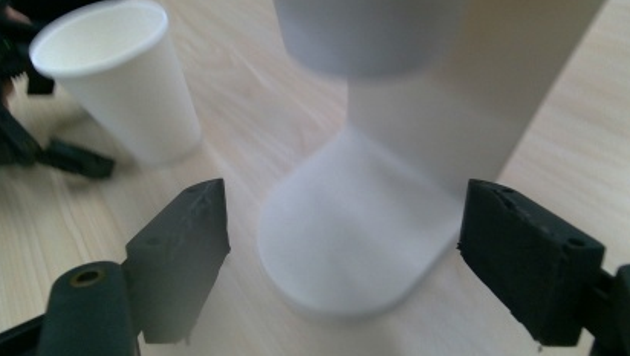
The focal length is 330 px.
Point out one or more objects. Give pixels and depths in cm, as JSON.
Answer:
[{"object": "loose cup", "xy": [116, 87], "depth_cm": 18.8}]

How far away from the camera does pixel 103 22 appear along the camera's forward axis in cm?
22.3

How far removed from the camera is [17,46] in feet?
0.760

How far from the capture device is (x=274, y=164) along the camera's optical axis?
239mm

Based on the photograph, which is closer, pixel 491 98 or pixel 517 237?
pixel 517 237

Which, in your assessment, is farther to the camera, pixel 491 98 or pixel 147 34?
pixel 147 34

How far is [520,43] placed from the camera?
136 millimetres

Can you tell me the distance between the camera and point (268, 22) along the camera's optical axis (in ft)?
1.190

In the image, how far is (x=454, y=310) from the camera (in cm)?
16.9

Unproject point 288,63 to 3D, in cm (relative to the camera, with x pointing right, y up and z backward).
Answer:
(-2.5, 10.8, -31.4)

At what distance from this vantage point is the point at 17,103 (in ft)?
1.018

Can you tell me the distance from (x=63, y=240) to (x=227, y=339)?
134 millimetres

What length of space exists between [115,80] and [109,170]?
0.266 feet

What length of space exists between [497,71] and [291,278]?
0.143m

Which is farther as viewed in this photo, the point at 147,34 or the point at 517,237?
the point at 147,34

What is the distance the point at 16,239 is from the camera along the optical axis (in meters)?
0.219

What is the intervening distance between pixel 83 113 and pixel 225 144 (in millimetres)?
145

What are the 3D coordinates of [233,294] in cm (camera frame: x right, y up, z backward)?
(-4.6, -6.5, -18.4)
